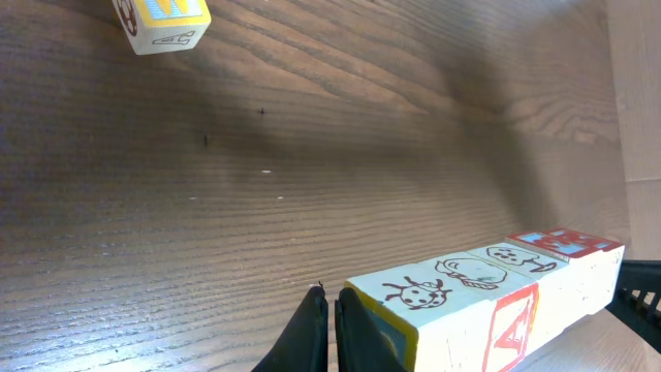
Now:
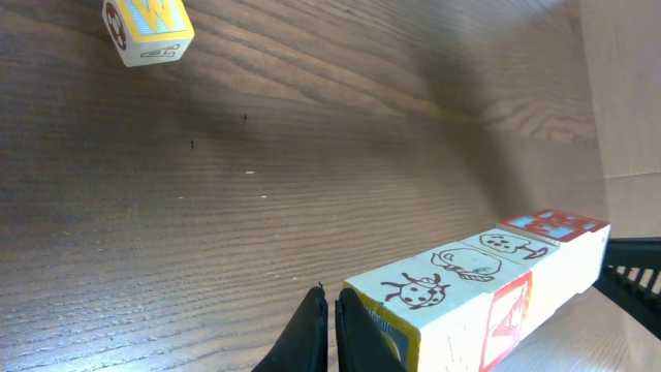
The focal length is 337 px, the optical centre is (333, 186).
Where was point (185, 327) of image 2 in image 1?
[195, 337]
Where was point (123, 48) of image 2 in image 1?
[133, 33]
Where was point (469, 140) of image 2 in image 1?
[492, 139]
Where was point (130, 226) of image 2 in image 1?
[138, 229]
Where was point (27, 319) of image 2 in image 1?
[25, 330]
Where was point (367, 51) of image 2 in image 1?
[390, 43]
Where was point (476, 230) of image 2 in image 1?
[495, 237]
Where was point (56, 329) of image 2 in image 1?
[57, 340]
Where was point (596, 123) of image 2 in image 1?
[619, 124]
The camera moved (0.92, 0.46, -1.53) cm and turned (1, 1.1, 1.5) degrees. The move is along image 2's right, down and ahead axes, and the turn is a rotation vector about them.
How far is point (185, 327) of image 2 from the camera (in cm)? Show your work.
Match in image 1: (195, 337)
Lens distortion: small
With the camera's turn undone = (195, 337) rotated by (-1, -1.1, -1.5) degrees = (190, 349)
Shift in y = 349 - 327 = 22 px
Pixels from centre = 349 - 186 = 163 px
Depth = (focal length × move down - pixels from centre × move ahead) / shift = (337 × 0.46 - 163 × (-1.53)) / 22 = (155.02 - (-249.39)) / 22 = 404.41 / 22 = 18.4 cm
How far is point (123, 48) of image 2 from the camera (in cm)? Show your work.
Match in image 1: (133, 33)
Lens distortion: small
With the camera's turn undone = (133, 33) rotated by (-1, -1.1, -1.5) degrees = (122, 44)
Shift in y = 44 - 48 = -4 px, too small to triangulate
Depth ≈ 16.7 cm
